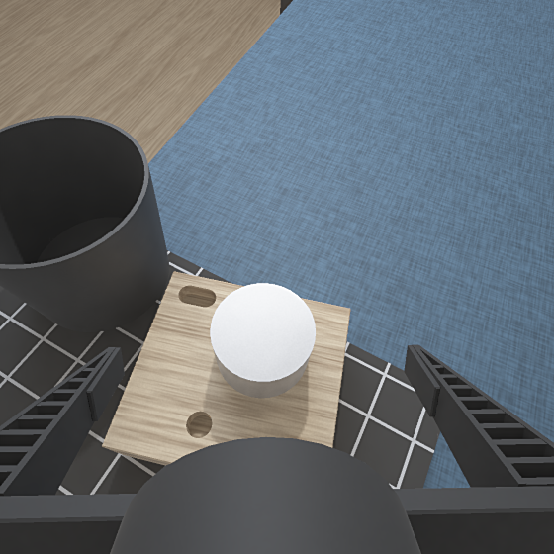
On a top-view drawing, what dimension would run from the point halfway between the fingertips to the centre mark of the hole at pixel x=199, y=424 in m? 0.033
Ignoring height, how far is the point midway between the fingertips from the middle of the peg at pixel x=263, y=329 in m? 0.023
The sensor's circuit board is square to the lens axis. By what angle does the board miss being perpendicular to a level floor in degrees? 60
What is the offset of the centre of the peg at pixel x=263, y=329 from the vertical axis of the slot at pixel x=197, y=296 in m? 0.049
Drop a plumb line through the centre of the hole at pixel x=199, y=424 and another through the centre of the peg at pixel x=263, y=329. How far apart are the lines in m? 0.047
